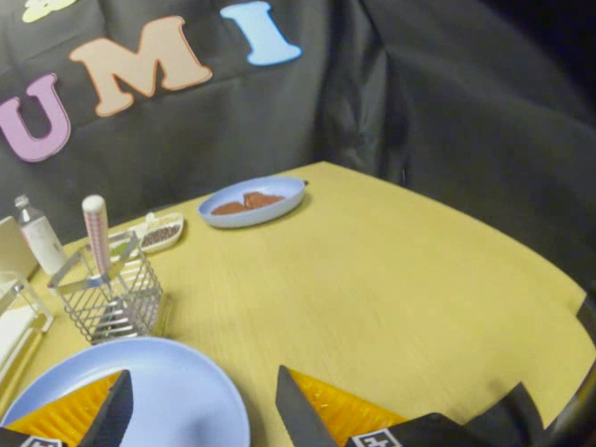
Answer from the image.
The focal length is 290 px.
[request] Which has the larger depth value, point [367, 312] or point [423, 194]?
[reply] point [423, 194]
[request] i need the depth for point [353, 428]
Measure in centimetres. Round it. Leave out the unit.
[reply] 8
[request] What depth does the camera see point [293, 263] at, in centimetres? Round it. Leave out the unit.
[reply] 35
[request] Find the distance between point [434, 227] and the camera. Measure in centimetres. Round it. Leave out the unit.
[reply] 38
[request] Estimate the real-world distance between point [434, 227] and point [423, 194]. Measure in centimetres. Round it. Leave out the unit.
[reply] 60
[request] what is distance of point [177, 57] to the camera
Measure in centimetres. Round it. Leave out the unit.
[reply] 69
[request] I want to know how far point [386, 269] is from the camera. Measure in centimetres. Round it. Leave out the unit.
[reply] 31
[request] What's the 3D distance point [367, 312] to point [293, 263], in centimetres? Round it. Leave out the unit.
[reply] 12
